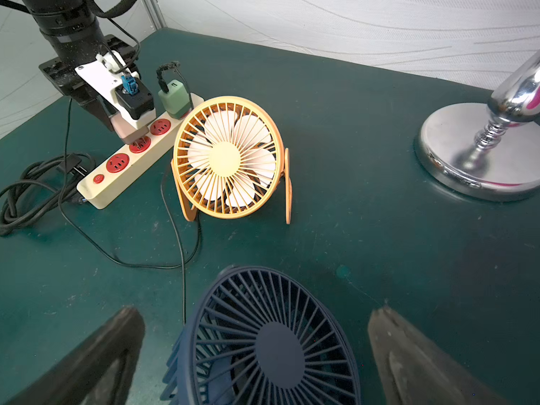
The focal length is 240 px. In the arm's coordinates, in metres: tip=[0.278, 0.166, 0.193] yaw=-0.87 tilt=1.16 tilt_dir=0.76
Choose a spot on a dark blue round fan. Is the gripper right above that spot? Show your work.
Dark blue round fan: at (271, 348)
Going straight down, the gripper lands at: (267, 354)
Error right in the image: about 0.003 m
Error up in the image: about 0.003 m
Image right, in the arm's axes = (cos(yaw), sin(yaw)) = (cos(-0.87), sin(-0.87)) = (0.645, -0.764)
Image up, in the arm's axes = (-sin(yaw), cos(yaw)) = (0.764, 0.645)
Move = error right * image right + error up * image up = 0.003 * (0.645, -0.764) + 0.003 * (0.764, 0.645) = (0.004, 0.000) m
New position = tip + move = (0.278, 0.166) + (0.004, 0.000) = (0.282, 0.166) m
Distance to move = sqrt(0.004^2 + 0.000^2) = 0.004 m
Lined up (within 0.02 m)? 0.004 < 0.02, so yes
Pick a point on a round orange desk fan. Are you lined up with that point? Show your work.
Round orange desk fan: at (227, 158)
Going straight down, the gripper lands at: (267, 354)
Error right in the image: about -0.041 m
Error up in the image: about 0.187 m
Image right, in the arm's axes = (cos(yaw), sin(yaw)) = (cos(-0.87), sin(-0.87)) = (0.645, -0.764)
Image up, in the arm's axes = (-sin(yaw), cos(yaw)) = (0.764, 0.645)
Move = error right * image right + error up * image up = -0.041 * (0.645, -0.764) + 0.187 * (0.764, 0.645) = (0.116, 0.152) m
New position = tip + move = (0.278, 0.166) + (0.116, 0.152) = (0.394, 0.318) m
Distance to move = sqrt(0.116^2 + 0.152^2) = 0.191 m
Lined up (within 0.02 m)? 0.191 >= 0.02, so no
